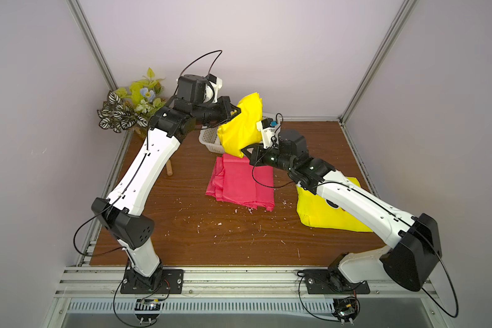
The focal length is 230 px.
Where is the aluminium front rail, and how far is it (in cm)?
(202, 291), 73.6 cm
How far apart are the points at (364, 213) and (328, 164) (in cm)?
13.6
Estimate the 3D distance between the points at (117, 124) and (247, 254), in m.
0.70
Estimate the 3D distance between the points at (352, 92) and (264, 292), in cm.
97.4
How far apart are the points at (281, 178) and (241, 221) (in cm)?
26.4
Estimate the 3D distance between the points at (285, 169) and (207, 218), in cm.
41.8
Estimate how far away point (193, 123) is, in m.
0.53
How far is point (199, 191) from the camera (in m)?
0.96
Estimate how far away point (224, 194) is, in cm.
90.0
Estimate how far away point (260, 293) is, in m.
0.74
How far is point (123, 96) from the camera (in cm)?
97.6
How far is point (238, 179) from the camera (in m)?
0.95
